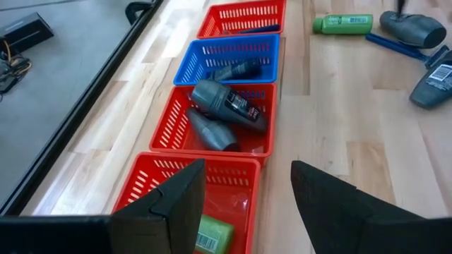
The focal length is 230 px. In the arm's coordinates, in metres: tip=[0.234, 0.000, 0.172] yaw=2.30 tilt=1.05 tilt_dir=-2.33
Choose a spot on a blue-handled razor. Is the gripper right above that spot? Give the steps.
Blue-handled razor: pixel (392, 43)
Spot straight below the gripper: (263, 250)
Error right in the image: about 0.238 m
Error up in the image: about 0.285 m
Image right, in the arm's axes = (cos(yaw), sin(yaw)) = (cos(2.30), sin(2.30)) = (-0.666, 0.746)
Image up, in the arm's axes = (-sin(yaw), cos(yaw)) = (-0.746, -0.666)
Move = error right * image right + error up * image up = 0.238 * (-0.666, 0.746) + 0.285 * (-0.746, -0.666) = (-0.371, -0.012) m
Goal = tip + move = (0.234, 0.000) + (-0.371, -0.012) = (-0.137, -0.012) m
Length of the move = sqrt((-0.371)^2 + (-0.012)^2) = 0.371 m
Lined up (within 0.02 m)? 0.371 >= 0.02, so no
